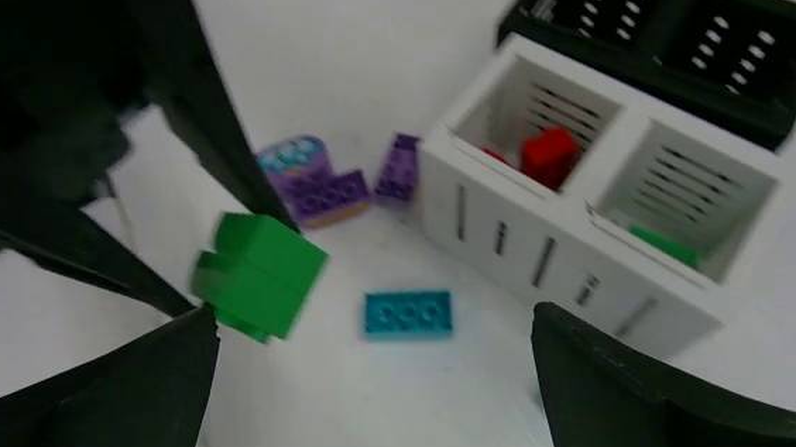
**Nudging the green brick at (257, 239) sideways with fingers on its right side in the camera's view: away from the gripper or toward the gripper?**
away from the gripper

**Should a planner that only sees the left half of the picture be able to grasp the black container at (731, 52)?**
no

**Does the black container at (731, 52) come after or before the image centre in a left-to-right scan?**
after

